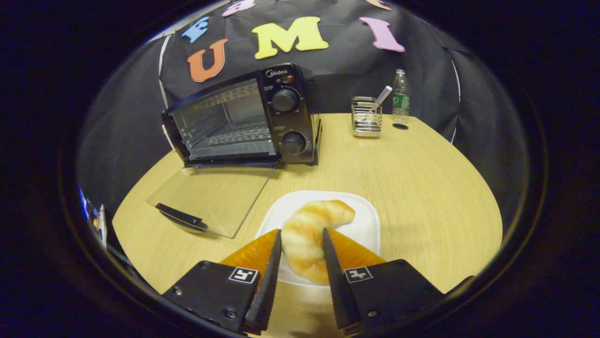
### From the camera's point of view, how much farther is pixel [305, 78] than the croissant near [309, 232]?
6.4 cm

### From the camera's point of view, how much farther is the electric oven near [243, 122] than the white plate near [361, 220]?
25.9 cm

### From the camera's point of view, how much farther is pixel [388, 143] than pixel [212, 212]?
13.6 cm

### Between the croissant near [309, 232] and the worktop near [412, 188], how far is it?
20.9 cm

